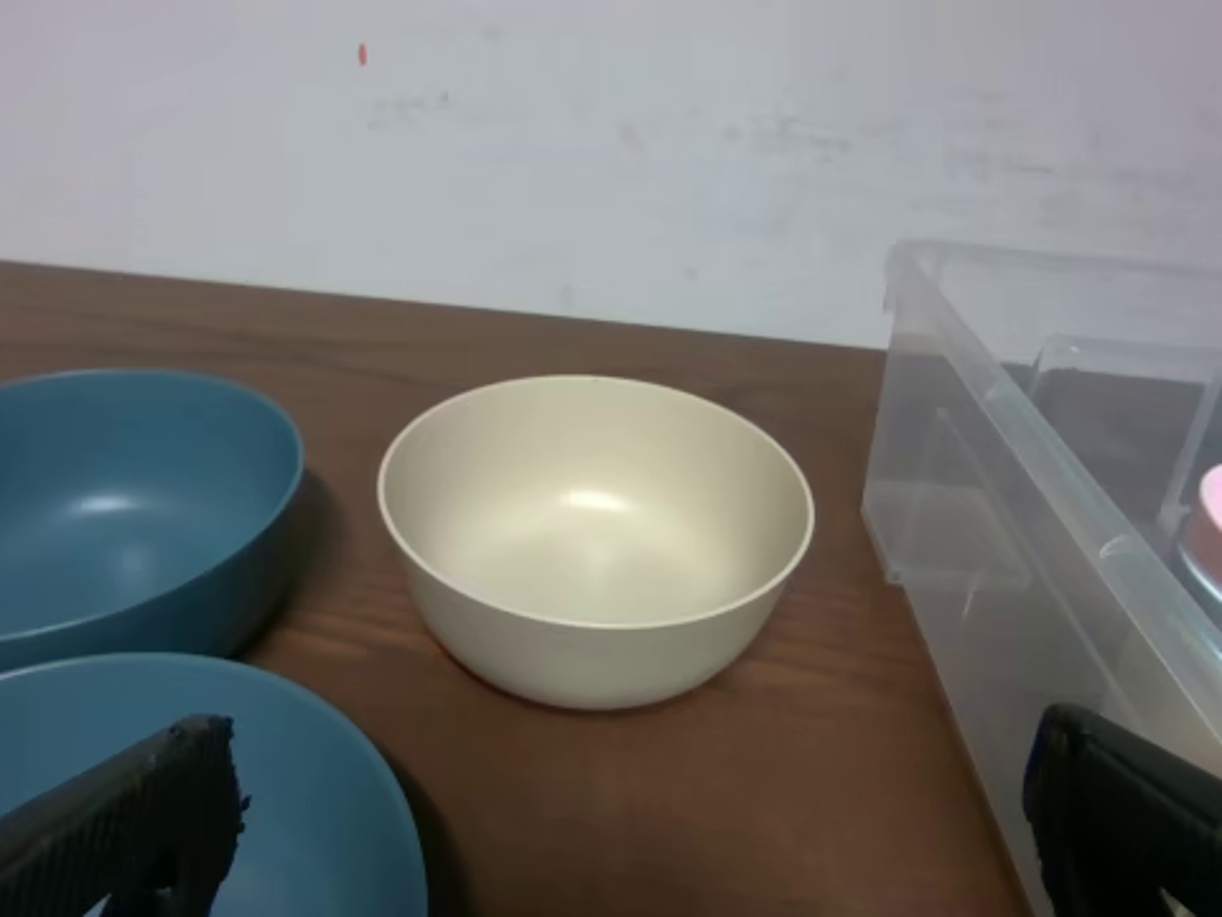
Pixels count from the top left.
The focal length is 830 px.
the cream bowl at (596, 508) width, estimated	15.5 cm
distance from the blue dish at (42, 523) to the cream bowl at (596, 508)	24.5 cm
